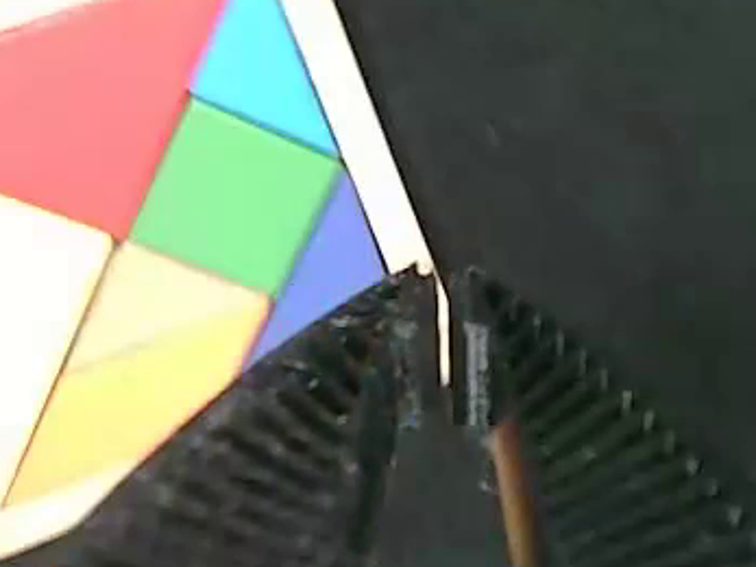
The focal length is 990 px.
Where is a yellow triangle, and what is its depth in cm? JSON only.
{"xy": [151, 295], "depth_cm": 22.4}
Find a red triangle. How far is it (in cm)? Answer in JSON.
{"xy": [53, 114], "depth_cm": 20.9}
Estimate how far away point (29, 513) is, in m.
0.23
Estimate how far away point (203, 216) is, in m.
0.22
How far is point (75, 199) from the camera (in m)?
0.21
